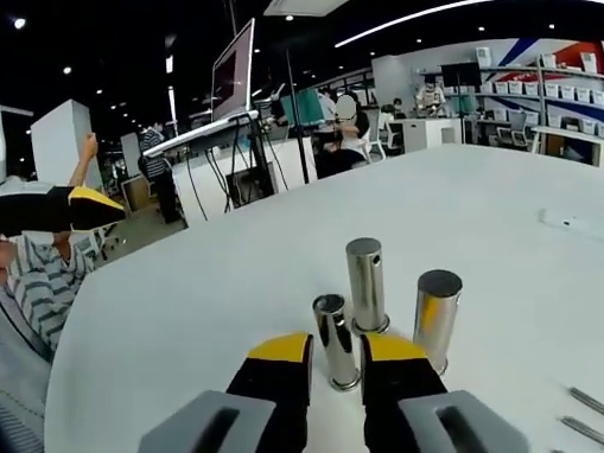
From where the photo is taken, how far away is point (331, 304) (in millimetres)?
104

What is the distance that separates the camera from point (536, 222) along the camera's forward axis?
207mm

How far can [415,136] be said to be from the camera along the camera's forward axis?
2.931 m

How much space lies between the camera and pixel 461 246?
0.211 metres

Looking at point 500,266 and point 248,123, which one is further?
point 248,123

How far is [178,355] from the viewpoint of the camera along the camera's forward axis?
6.08 inches

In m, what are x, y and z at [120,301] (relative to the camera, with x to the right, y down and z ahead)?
(-0.217, 0.089, 0.231)

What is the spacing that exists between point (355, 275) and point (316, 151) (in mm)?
2314

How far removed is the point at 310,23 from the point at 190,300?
4.524 metres

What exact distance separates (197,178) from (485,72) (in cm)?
544.4

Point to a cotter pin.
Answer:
(584, 432)

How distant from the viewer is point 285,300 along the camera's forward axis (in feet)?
0.653

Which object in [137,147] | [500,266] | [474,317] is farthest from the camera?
[137,147]

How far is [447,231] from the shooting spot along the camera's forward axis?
24.2 centimetres

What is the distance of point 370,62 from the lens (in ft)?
16.222

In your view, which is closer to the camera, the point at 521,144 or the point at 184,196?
the point at 184,196

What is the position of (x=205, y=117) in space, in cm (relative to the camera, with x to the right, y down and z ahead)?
(-188.4, -206.9, 427.5)

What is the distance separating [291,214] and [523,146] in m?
4.491
